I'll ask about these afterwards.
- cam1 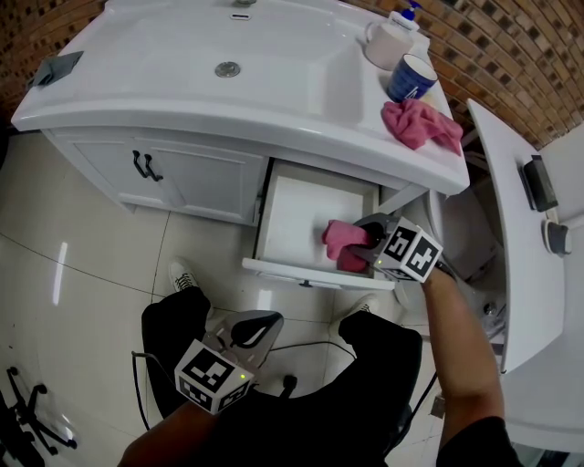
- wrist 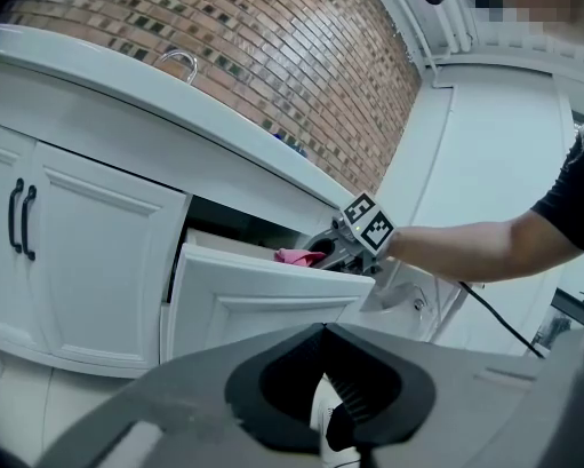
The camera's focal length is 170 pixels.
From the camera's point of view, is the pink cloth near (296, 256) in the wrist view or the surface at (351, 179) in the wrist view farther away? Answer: The surface at (351, 179) in the wrist view
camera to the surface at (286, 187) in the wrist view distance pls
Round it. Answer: Approximately 35 centimeters
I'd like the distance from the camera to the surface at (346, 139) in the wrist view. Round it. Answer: Approximately 94 centimeters
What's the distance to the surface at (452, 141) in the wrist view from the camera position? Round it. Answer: Approximately 87 centimeters
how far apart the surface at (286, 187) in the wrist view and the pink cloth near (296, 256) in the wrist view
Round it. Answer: Approximately 16 centimeters
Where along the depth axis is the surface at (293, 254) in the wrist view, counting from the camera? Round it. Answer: Approximately 27 centimeters
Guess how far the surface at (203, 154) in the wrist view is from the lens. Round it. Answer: Approximately 26 centimeters
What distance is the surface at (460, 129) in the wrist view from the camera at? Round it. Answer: Approximately 82 centimeters
